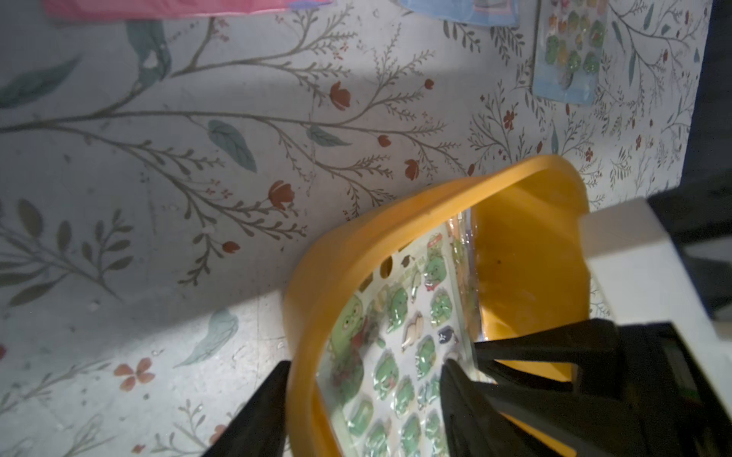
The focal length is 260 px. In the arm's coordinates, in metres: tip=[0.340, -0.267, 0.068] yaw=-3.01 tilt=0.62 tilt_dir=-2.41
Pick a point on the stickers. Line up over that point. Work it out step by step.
Stickers: at (396, 356)
Where the gripper would land: (353, 358)
Gap right in the image ≈ 0.024 m
Gap up in the image ≈ -0.008 m
Image right, in the arm's axes = (cos(yaw), sin(yaw)) = (cos(-3.01), sin(-3.01)) = (-0.991, -0.131)
Image up, in the arm's axes = (-sin(yaw), cos(yaw)) = (0.131, -0.991)
Move = gap right × image right + gap up × image up = 0.024 × (-0.991, -0.131) + (-0.008) × (0.131, -0.991) = (-0.025, 0.005) m
Target = tip + move = (0.340, -0.267) + (-0.025, 0.005) = (0.315, -0.262) m
Length of the move = √((-0.025)² + 0.005²) = 0.025 m
Lined up before the move (within 0.02 m)? 0.025 ≥ 0.02, so no
